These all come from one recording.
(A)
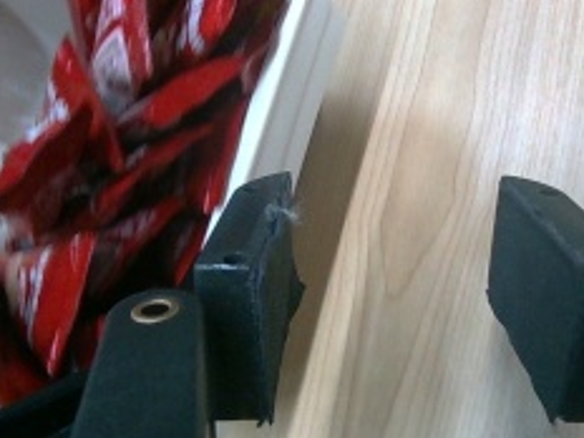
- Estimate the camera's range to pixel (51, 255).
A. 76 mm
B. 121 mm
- B.
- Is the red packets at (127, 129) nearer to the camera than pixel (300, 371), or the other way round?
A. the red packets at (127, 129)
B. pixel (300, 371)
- A.
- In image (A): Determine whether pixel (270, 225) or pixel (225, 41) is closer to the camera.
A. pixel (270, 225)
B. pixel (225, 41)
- A.
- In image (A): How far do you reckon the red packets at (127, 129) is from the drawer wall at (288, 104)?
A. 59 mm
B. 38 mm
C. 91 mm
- B.
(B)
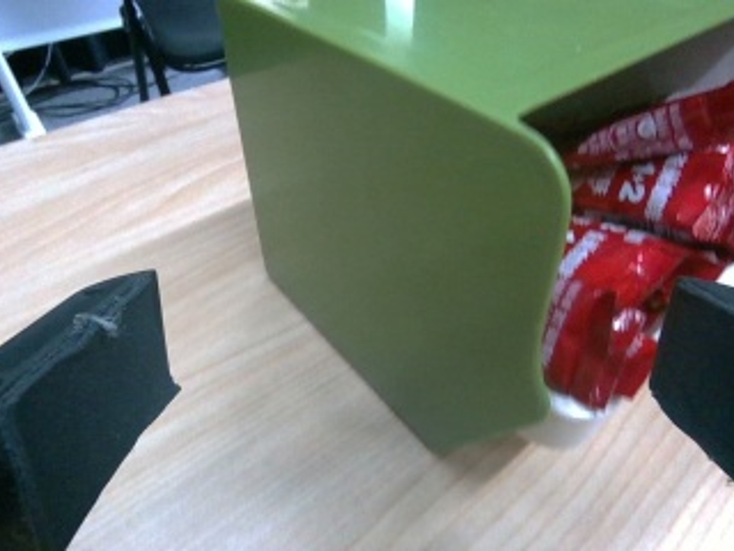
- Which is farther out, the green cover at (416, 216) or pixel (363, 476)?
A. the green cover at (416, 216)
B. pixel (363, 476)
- B.
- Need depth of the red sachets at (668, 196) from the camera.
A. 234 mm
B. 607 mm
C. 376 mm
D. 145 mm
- D.
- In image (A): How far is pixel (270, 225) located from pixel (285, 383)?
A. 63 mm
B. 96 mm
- B.
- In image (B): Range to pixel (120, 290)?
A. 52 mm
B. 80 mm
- B.
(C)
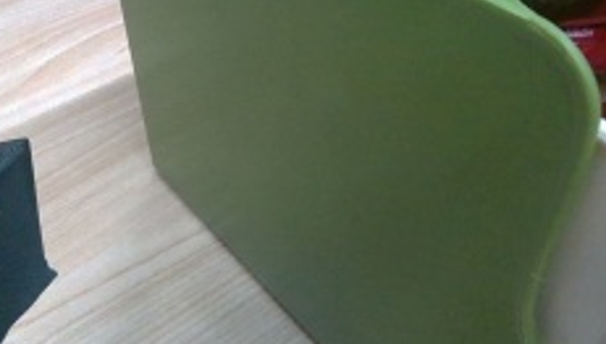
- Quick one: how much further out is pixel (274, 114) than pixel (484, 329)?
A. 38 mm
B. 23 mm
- B.
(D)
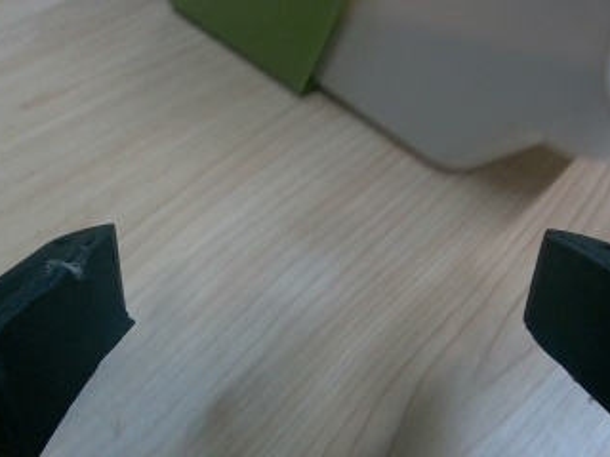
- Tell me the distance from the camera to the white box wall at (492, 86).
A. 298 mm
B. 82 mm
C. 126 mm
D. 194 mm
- C.
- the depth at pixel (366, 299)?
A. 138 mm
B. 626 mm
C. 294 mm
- A.
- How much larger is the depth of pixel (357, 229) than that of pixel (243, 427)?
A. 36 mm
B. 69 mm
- A.
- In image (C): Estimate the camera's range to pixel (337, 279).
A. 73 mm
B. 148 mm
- B.
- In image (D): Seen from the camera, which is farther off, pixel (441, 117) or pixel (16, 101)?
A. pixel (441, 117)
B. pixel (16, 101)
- B.
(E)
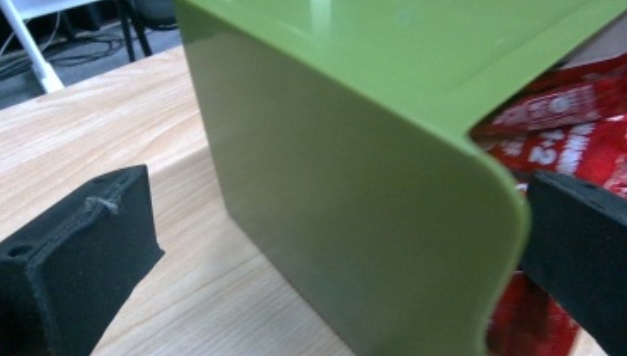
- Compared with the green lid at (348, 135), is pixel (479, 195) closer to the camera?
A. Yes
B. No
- A.
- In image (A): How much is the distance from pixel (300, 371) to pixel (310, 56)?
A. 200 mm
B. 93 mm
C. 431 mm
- B.
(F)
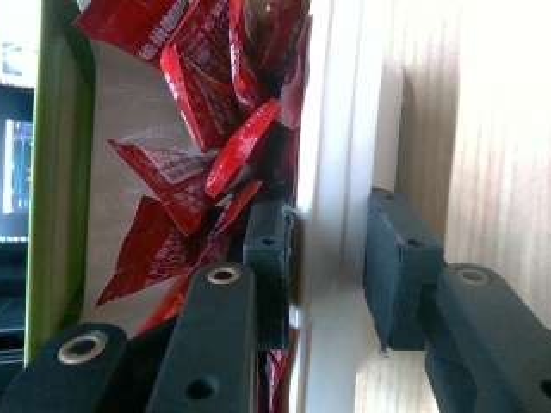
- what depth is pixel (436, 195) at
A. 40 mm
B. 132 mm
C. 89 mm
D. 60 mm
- B.
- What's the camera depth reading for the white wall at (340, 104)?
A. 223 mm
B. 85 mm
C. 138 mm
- B.
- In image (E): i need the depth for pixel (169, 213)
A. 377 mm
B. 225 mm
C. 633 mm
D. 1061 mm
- B.
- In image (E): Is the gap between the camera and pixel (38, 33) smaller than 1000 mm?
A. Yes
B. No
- B.
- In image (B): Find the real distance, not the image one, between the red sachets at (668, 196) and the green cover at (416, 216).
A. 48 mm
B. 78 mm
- B.
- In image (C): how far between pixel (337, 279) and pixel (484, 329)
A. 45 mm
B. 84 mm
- A.
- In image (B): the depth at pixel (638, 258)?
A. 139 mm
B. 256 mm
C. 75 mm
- A.
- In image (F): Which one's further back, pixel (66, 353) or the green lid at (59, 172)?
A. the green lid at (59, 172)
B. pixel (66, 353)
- A.
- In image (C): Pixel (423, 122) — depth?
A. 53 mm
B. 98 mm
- B.
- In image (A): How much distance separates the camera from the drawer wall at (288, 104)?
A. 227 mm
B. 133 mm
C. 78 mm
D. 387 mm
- B.
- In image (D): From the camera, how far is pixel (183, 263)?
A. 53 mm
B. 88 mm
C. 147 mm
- C.
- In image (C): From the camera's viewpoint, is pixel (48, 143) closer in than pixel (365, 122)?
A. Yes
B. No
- B.
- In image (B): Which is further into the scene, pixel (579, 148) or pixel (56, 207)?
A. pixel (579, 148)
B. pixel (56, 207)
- B.
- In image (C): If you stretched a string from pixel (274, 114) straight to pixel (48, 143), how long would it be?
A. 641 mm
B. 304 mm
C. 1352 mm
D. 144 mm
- D.
